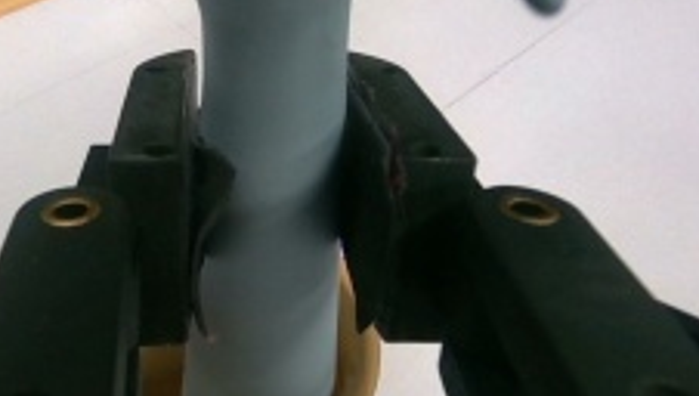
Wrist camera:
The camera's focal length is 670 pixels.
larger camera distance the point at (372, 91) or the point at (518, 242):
point at (372, 91)
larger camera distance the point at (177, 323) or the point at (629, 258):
point at (629, 258)
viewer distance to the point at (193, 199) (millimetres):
89
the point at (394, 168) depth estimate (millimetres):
88
